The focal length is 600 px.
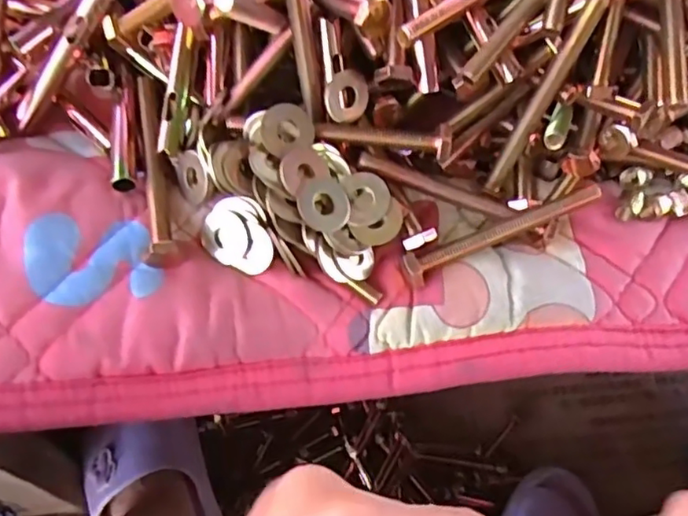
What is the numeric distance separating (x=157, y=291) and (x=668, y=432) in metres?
0.706

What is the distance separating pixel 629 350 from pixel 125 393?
231mm

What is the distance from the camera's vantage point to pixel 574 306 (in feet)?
0.923

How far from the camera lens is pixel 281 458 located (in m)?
0.636

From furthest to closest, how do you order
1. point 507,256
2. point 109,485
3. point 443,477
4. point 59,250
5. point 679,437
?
point 679,437, point 443,477, point 109,485, point 507,256, point 59,250

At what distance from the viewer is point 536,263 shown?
289 mm

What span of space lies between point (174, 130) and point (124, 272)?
7.0 cm

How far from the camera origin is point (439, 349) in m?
0.272

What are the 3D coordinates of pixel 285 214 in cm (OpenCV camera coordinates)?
(-2.6, -1.9, 26.3)

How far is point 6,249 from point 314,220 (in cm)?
13.5

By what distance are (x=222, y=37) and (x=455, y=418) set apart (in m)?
0.544

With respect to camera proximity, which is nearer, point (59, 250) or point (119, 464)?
point (59, 250)

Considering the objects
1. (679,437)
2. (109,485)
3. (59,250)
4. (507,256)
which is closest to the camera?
(59,250)

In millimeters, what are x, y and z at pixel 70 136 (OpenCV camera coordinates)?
(-141, -63, 309)

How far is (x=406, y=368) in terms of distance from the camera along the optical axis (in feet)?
0.892

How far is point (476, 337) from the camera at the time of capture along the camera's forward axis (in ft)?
0.895

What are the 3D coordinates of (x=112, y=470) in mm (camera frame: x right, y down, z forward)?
(-193, 178, 500)

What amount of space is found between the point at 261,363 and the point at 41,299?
99 mm

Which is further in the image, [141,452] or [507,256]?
[141,452]

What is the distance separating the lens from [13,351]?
0.828 ft

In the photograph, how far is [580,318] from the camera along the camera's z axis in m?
0.280

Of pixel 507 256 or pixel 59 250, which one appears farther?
pixel 507 256

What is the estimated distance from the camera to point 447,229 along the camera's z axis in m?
0.304
